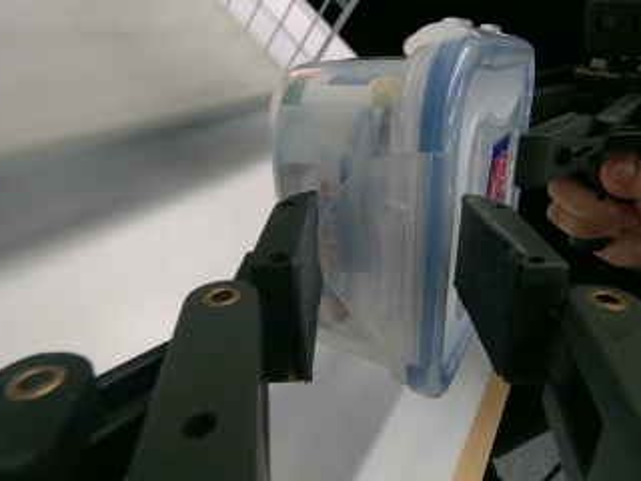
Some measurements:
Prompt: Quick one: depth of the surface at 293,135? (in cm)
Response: It's 14.3 centimetres away.

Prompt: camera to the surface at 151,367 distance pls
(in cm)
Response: Approximately 7.6 centimetres.

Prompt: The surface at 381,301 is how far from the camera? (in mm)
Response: I'd estimate 131 millimetres.

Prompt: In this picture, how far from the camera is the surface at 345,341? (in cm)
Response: It's roughly 15.3 centimetres from the lens.

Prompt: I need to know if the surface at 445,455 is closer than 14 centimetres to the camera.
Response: No

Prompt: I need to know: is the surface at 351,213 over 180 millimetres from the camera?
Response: No

